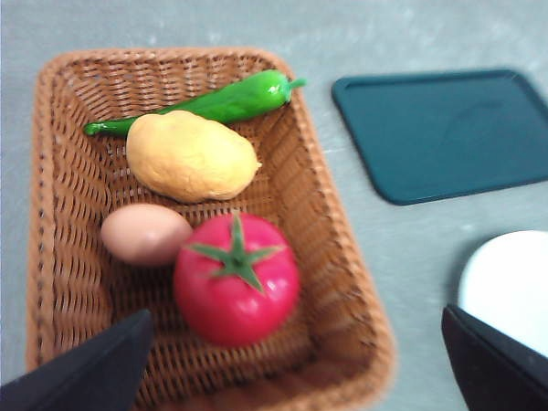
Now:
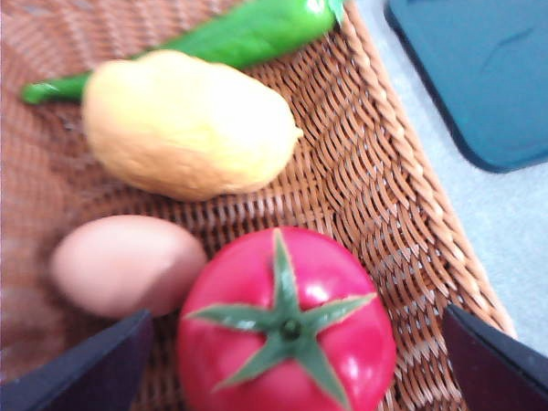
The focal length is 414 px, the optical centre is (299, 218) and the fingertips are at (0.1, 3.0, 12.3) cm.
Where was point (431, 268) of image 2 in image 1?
[330, 248]
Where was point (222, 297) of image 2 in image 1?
[202, 241]
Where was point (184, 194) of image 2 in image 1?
[183, 196]
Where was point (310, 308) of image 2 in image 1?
[250, 252]
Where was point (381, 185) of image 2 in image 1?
[307, 201]
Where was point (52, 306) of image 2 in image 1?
[96, 257]
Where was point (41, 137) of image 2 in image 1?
[94, 157]
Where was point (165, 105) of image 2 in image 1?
[178, 141]
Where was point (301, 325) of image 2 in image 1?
[244, 259]
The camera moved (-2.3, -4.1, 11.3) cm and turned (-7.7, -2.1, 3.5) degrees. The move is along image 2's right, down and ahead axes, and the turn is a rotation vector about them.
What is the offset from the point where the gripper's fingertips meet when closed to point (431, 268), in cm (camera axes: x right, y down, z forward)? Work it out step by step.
In image 1: (330, 248)
Lens distortion: small
With the camera's turn undone = (330, 248) rotated by (7.7, 2.1, -3.5) degrees = (345, 190)
Parallax in x = 345 − 431 = -86 px
Pixels from centre = 345 − 299 = 46 px
Depth = (focal length × move right − pixels from centre × move ahead) ÷ parallax = (414 × (-2.3) − 46 × 11.3) ÷ (-86) = (-952.2 − 519.8) ÷ (-86) = -1472 ÷ (-86) = 17.1 cm
Right of the camera = (x − centre x) × depth ÷ focal length = (431 − 299) × 17.1 ÷ 414 = 5.5 cm
Down from the camera = (y − centre y) × depth ÷ focal length = (268 − 218) × 17.1 ÷ 414 = 2.1 cm
Offset = (right, down, depth) − fingertips = (5.5, 2.1, 17.1) − (0.1, 3.0, 12.3) = (5.4, -0.9, 4.8) cm
Would closing now pinch that exact spot? no
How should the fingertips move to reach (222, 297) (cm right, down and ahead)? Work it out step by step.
In image 1: (202, 241)
Lens distortion: small
With the camera's turn undone = (202, 241) rotated by (7.7, 2.1, -3.5) degrees = (218, 191)
Parallax in y = 191 − 297 = -106 px
Pixels from centre = 191 − 218 = -27 px
Depth = (focal length × move down − pixels from centre × move ahead) ÷ parallax = (414 × (-4.1) − (-27) × 11.3) ÷ (-106) = (-1697.4 − (-305.1)) ÷ (-106) = -1392.3 ÷ (-106) = 13.1 cm
Right of the camera = (x − centre x) × depth ÷ focal length = (222 − 299) × 13.1 ÷ 414 = -2.4 cm
Down from the camera = (y − centre y) × depth ÷ focal length = (297 − 218) × 13.1 ÷ 414 = 2.5 cm
Offset = (right, down, depth) − fingertips = (-2.4, 2.5, 13.1) − (0.1, 3.0, 12.3) = (-2.5, -0.5, 0.8) cm
Would closing now pinch that exact spot? maybe
